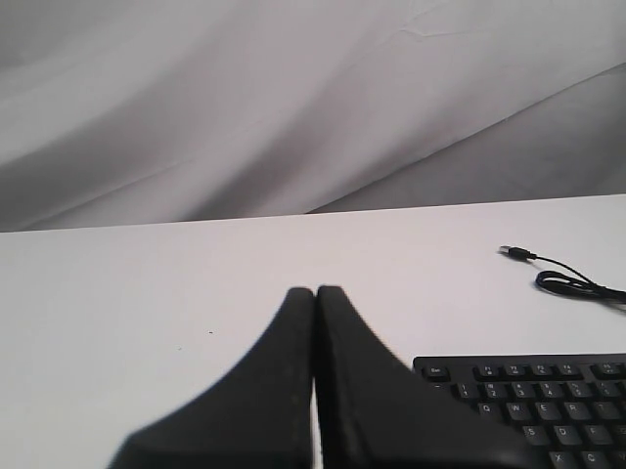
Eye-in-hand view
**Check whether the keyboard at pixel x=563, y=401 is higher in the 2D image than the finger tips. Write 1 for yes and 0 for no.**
0

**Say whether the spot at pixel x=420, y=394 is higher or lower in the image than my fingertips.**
lower

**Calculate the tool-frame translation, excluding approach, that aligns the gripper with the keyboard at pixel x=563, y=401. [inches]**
6 inches right; 5 inches down

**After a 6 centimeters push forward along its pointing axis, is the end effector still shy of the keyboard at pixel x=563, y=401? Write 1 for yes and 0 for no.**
1

